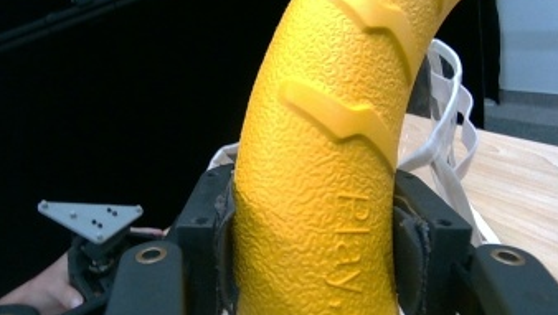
**Question:** What is the Euclidean distance between the surface at (0,272) and the surface at (18,108)?
**Answer:** Straight line: 52.0cm.

**Question:** Tell me the distance from the viewpoint to the surface at (375,126).
**Answer:** 7.6cm or so.

**Question:** Find which of the surface at (0,272) and the surface at (426,223) lies farther from the camera.
**Answer:** It would be the surface at (0,272).

**Question:** Let me know the depth of the surface at (66,96).
**Answer:** Maybe 105.8cm.

**Question:** How far off is the surface at (43,119) from the surface at (66,96)?
**Answer:** My estimate is 9.5cm.

**Question:** If I drew a straight line from the surface at (327,177) to the surface at (426,223), how long would it be?
**Answer:** Roughly 2.3cm in a straight line.

